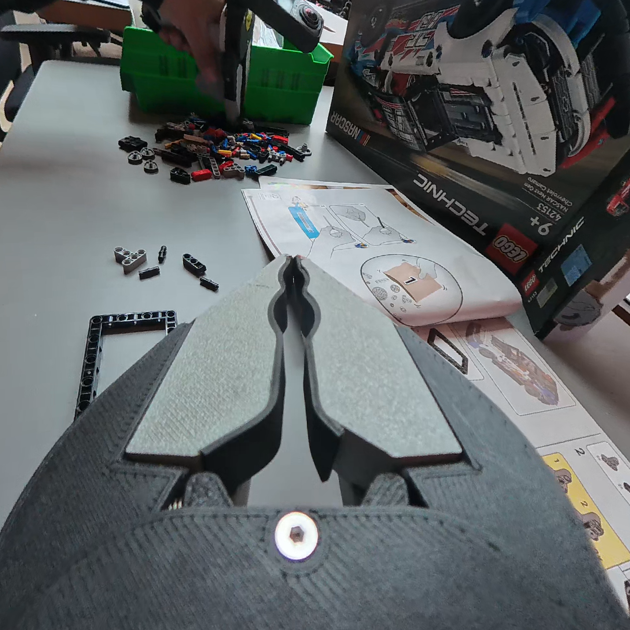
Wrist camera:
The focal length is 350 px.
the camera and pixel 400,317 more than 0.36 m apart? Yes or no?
No.

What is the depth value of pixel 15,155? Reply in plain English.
Pixel 15,155 has a depth from the camera of 0.351 m.

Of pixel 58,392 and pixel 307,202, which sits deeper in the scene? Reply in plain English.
When pixel 58,392 and pixel 307,202 are compared by camera distance, the farther is pixel 307,202.

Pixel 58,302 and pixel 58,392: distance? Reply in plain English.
The real-world distance between pixel 58,302 and pixel 58,392 is approximately 0.076 m.

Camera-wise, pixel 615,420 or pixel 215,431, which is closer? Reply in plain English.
Between pixel 615,420 and pixel 215,431, the one more in the foreground is pixel 215,431.

